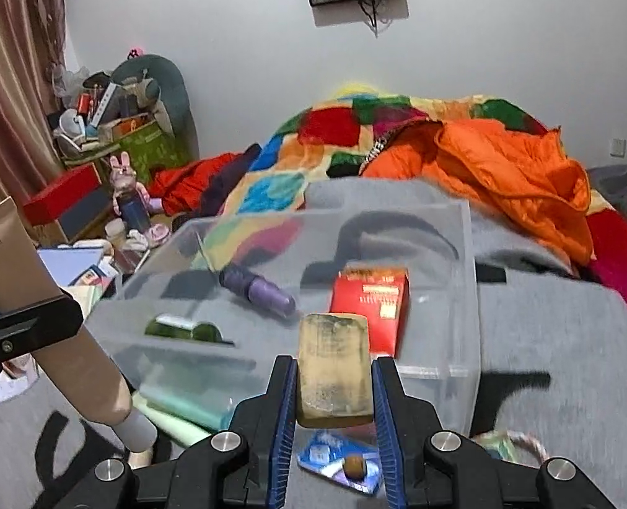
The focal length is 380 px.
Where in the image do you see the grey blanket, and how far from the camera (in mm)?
(573, 360), 213 mm

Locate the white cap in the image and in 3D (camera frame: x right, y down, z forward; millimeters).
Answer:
(136, 431), at (-101, 98, 183)

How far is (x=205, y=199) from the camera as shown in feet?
3.368

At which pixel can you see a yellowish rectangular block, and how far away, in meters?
(334, 372), 0.116 meters

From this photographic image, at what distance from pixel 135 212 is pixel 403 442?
4.266 feet

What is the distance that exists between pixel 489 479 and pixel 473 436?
0.160 m

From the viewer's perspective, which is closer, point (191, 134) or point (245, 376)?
point (245, 376)

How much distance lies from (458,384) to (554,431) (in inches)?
3.72

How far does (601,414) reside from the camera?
0.173 m

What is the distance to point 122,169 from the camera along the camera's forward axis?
1209mm

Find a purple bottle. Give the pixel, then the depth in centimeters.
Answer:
[258, 288], 32.9 centimeters

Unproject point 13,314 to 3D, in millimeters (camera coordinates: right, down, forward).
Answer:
(-124, 22, 121)

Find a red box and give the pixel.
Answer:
(372, 307)

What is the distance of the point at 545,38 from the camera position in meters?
1.268

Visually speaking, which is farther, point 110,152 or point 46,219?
point 110,152

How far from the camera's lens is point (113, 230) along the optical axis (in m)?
1.132

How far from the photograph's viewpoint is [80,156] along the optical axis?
1698mm

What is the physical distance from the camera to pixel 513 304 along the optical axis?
0.271 metres

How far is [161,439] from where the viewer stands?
0.233m

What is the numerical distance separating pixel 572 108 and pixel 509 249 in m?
1.567

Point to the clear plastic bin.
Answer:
[452,298]

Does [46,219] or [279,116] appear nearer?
[46,219]

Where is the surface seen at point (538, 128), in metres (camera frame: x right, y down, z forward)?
(0.533, -0.310, 0.768)
